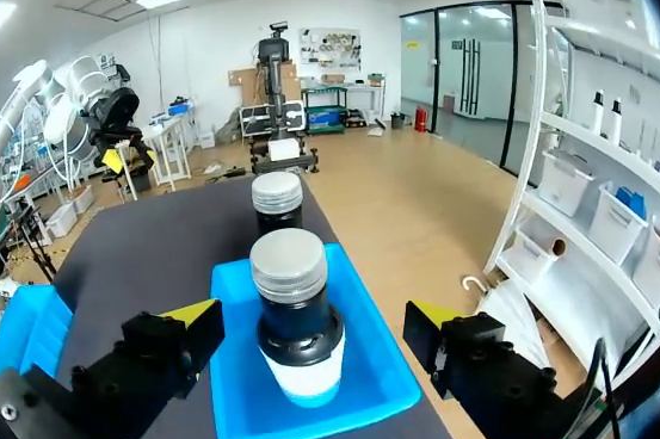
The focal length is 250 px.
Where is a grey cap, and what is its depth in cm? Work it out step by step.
Position in the image: (289, 267)
Endpoints: (251, 272), (324, 260)
Size in the image = √((324 − 251)² + (272 − 260)²) = 74 px
Real size ≈ 3.7 cm
Depth = focal length × real size / size in the image = 250 × 3.7 / 74 = 12.5 cm
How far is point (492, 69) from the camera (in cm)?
238.5
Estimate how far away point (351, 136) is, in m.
3.664
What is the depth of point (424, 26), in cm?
320.3
